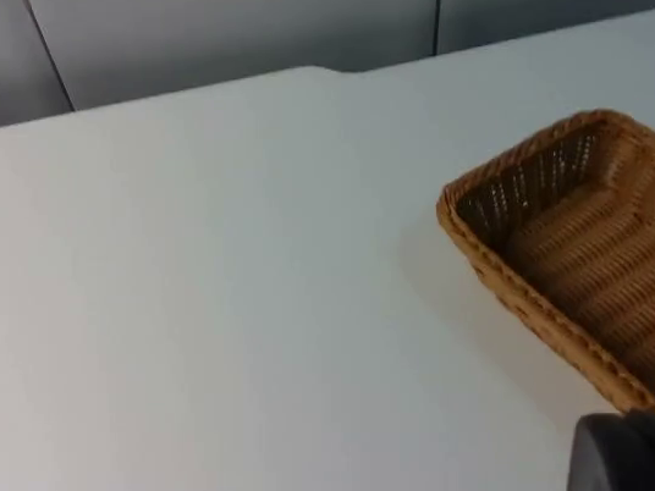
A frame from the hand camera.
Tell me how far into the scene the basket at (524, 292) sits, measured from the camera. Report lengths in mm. I'd estimate 507 mm.
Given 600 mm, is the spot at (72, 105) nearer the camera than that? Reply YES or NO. NO.
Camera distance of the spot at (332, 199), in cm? Approximately 66.1 cm.
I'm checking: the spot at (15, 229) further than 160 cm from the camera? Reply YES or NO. NO.
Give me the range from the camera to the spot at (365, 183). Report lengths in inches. 26.4 in.
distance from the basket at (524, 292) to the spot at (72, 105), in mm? That's roughly 539 mm.
